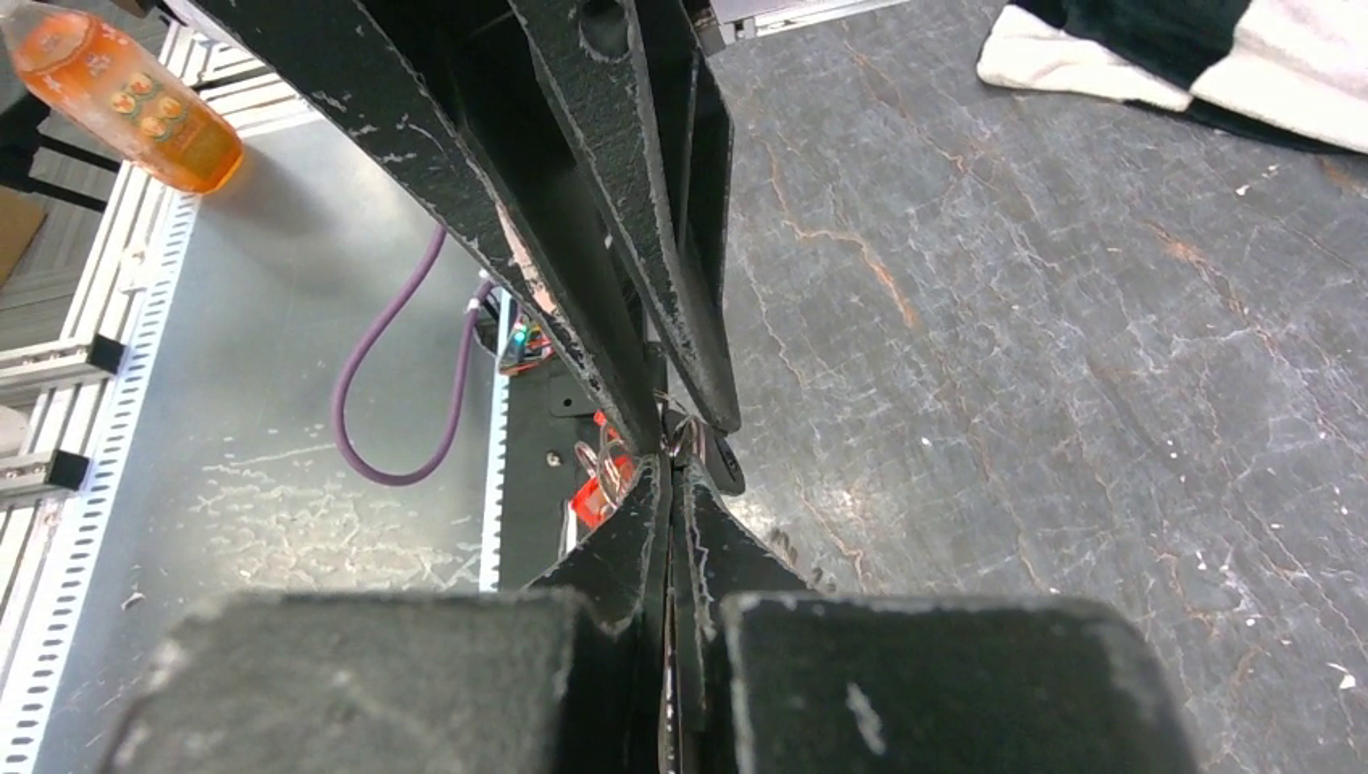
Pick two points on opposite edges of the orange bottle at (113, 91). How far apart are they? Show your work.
Real size ≈ 8.3 cm
Edges: (88, 130), (143, 49)
Apparent size = √((143 - 88)² + (130 - 49)²) = 98 px
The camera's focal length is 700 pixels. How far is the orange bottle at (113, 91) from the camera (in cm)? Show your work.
Distance = focal length · real size / apparent size = 700 · 8.3 / 98 = 59.3 cm
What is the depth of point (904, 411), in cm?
43.3
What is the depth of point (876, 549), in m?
0.41
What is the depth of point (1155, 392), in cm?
40.1
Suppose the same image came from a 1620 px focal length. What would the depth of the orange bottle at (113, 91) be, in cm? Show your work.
Distance = focal length · real size / apparent size = 1620 · 8.3 / 98 = 137.2 cm
